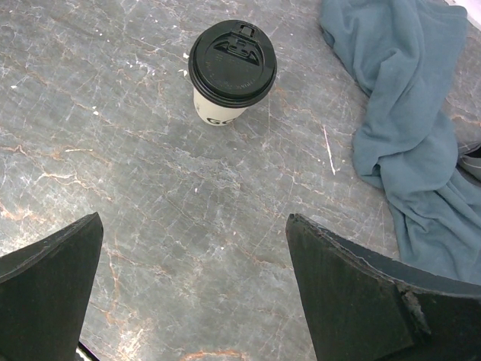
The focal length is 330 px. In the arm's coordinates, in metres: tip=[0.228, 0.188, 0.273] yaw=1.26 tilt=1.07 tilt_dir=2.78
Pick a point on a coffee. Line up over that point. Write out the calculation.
Coffee: pixel (231, 71)
Spot straight below the gripper: (176, 236)
Gap right in the picture ≈ 0.049 m
Gap up in the picture ≈ 0.156 m
Picture right, in the arm's axes = (cos(yaw), sin(yaw)) = (cos(1.26), sin(1.26)) = (0.306, 0.952)
Picture up, in the arm's axes = (-sin(yaw), cos(yaw)) = (-0.952, 0.306)
Move = gap right * picture right + gap up * picture up = 0.049 * (0.306, 0.952) + 0.156 * (-0.952, 0.306) = (-0.134, 0.094) m
Goal = tip + move = (0.228, 0.188) + (-0.134, 0.094) = (0.094, 0.282) m
Distance to move = sqrt((-0.134)^2 + 0.094^2) = 0.164 m
Already lined up (within 0.02 m)? 0.164 >= 0.02, so no
